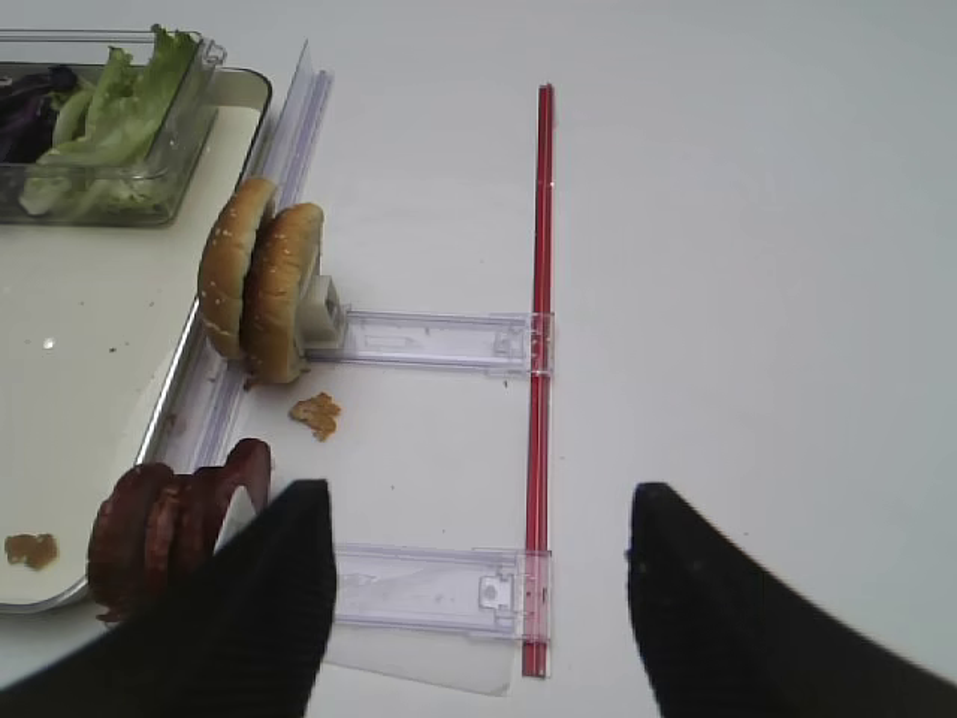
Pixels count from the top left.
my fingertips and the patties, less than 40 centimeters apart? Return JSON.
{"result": true}

